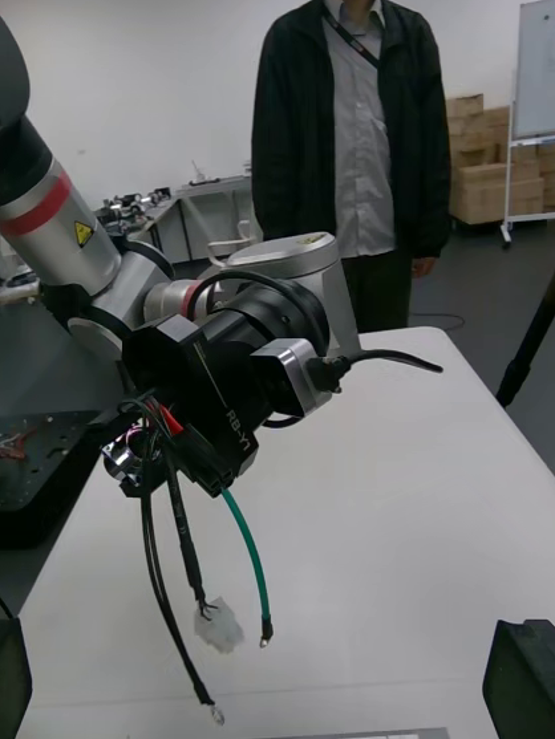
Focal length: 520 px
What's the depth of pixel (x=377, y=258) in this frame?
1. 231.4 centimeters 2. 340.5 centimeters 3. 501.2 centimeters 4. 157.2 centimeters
4.
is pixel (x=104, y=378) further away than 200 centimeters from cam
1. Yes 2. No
1.
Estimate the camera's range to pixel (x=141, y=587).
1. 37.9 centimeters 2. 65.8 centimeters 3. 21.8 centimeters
2.
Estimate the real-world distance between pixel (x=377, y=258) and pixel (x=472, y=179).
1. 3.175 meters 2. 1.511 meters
1.
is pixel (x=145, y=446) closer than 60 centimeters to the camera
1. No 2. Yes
2.
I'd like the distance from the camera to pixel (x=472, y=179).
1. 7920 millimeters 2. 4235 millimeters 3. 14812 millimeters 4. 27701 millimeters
2.
